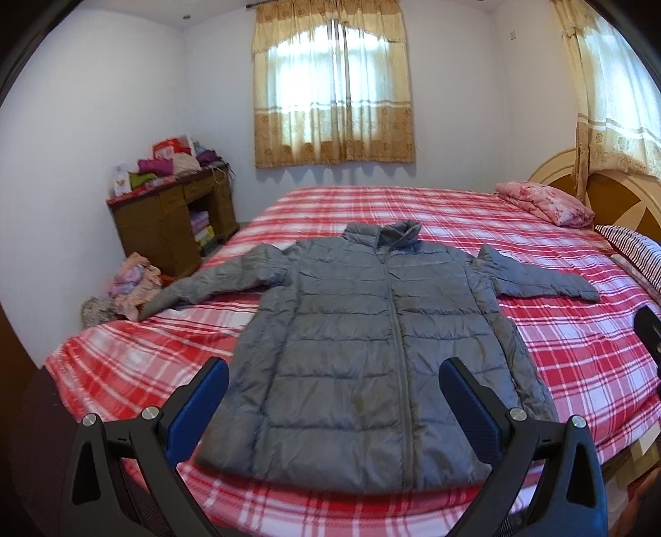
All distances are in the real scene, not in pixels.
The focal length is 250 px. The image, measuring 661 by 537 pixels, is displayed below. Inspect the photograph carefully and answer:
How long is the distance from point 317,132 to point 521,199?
1712mm

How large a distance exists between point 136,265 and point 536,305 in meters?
1.983

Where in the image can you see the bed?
(578, 372)

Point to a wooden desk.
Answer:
(165, 223)

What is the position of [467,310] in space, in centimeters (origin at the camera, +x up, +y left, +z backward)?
(-4.7, -23.6, -40.1)

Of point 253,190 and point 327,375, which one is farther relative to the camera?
point 253,190

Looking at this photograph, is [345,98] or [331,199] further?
[345,98]

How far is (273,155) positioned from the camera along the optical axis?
2088 mm

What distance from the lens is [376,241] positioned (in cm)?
64.9

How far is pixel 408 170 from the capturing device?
214.0 cm

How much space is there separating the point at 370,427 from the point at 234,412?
16.2 cm

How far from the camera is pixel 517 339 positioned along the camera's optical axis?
315 mm

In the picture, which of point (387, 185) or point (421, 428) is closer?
point (421, 428)

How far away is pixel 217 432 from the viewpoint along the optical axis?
0.237 metres

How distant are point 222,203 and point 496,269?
225.2 cm

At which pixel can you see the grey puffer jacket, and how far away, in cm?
(371,343), 36.0 cm

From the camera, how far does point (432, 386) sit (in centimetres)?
29.0

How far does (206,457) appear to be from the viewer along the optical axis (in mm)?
211

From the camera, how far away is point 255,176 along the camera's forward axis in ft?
7.346

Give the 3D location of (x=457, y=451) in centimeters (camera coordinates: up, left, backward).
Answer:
(-19.0, -14.1, -21.6)
